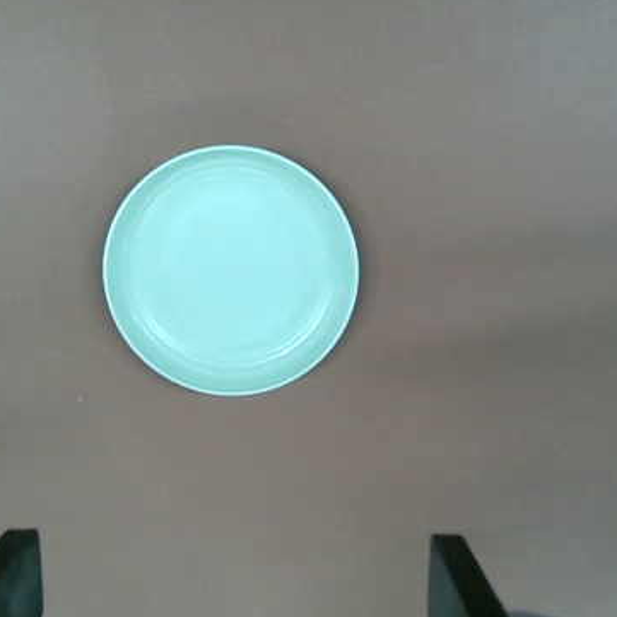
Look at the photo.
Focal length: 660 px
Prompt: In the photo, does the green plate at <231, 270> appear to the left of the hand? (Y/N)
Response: Y

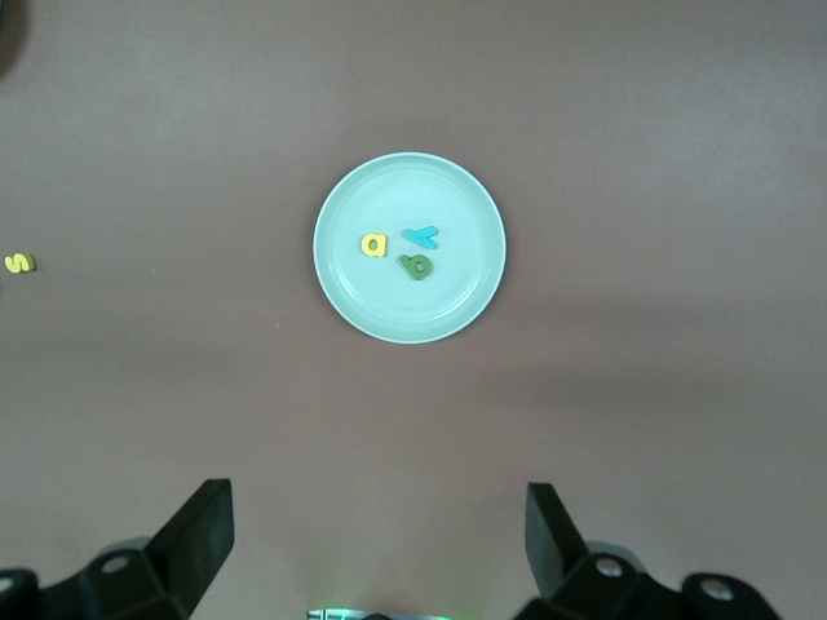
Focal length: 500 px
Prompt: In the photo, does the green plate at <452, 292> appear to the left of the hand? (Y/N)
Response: N

